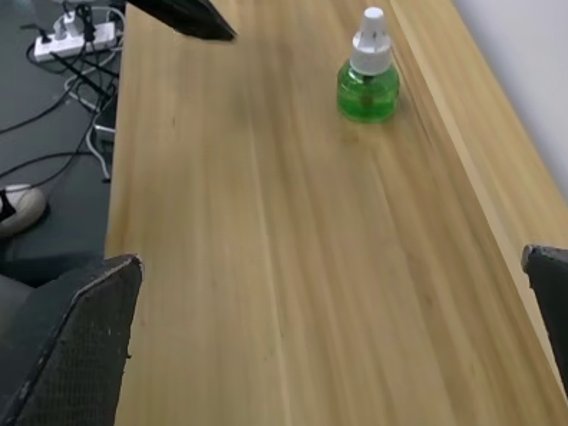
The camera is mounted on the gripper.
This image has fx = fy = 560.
1. Hey, which is nearer the camera, the spot at pixel (433, 75) or the spot at pixel (195, 415)?
the spot at pixel (195, 415)
2. depth of the spot at pixel (459, 60)
[centimetres]
45.0 centimeters
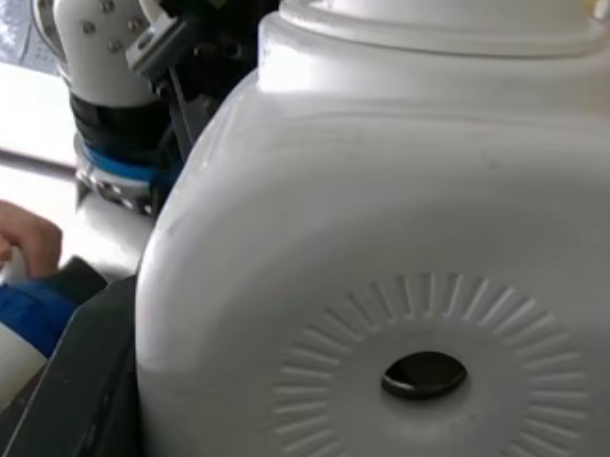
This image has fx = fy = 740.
3. Hey, which is nearer the camera, the spot at pixel (281, 108) or the spot at pixel (121, 245)?
the spot at pixel (281, 108)
4. depth of the spot at pixel (189, 211)
[centimetres]
6.5 centimeters
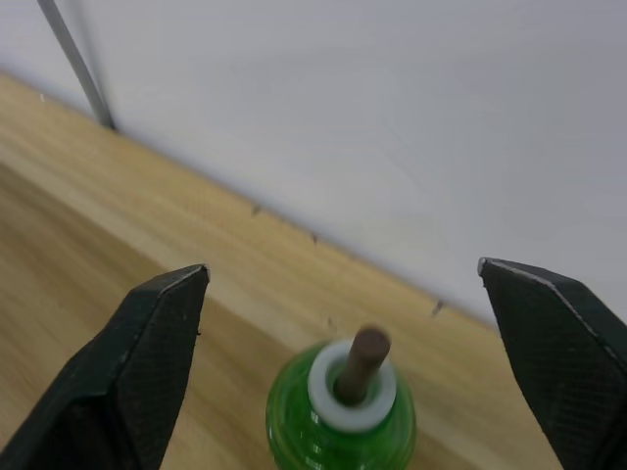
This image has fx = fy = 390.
5. Hey, which is nearer the camera, the spot at pixel (17, 304) or the spot at pixel (488, 444)?
the spot at pixel (488, 444)
6. depth of the spot at pixel (590, 308)
[centimetres]
6.8 centimeters
